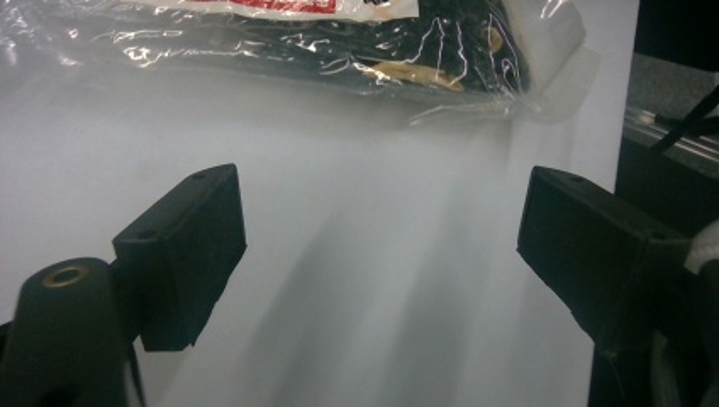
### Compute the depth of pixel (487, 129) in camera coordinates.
around 16.5 cm

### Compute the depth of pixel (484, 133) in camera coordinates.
around 16.3 cm

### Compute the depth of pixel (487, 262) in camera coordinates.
around 13.1 cm

